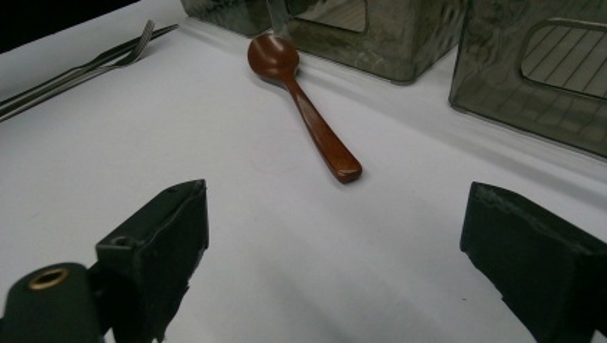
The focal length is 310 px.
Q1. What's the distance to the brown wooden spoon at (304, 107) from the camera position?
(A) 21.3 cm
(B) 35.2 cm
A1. (A) 21.3 cm

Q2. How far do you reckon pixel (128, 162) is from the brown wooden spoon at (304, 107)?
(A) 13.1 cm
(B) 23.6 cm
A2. (A) 13.1 cm

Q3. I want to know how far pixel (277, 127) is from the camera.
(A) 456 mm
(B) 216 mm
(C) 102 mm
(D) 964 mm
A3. (B) 216 mm

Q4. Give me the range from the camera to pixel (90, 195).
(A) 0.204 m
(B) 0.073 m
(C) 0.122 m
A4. (A) 0.204 m

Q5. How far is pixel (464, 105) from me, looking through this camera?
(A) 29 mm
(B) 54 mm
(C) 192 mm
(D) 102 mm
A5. (C) 192 mm

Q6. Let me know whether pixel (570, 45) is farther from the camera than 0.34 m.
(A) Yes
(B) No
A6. (B) No

